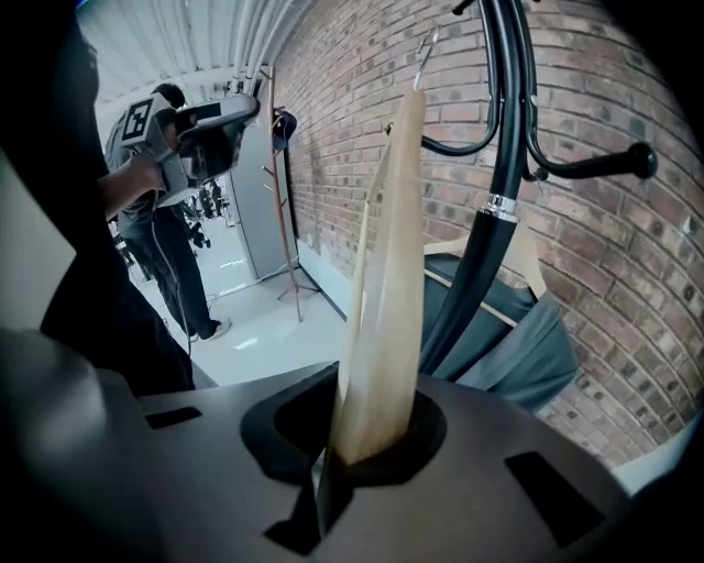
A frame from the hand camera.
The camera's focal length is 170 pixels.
(1) Would you say the coat rack at (495, 188) or point (476, 332) is farther from the camera?
[A] the coat rack at (495, 188)
[B] point (476, 332)
Solution: B
(2) how far between the coat rack at (495, 188) and the wooden rack at (276, 188)
[A] 2.26 meters
[B] 0.26 meters
[C] 0.54 meters
[D] 1.10 meters
Solution: D
(3) The wooden rack at (276, 188) — depth?
[A] 1.32 meters
[B] 0.91 meters
Solution: B
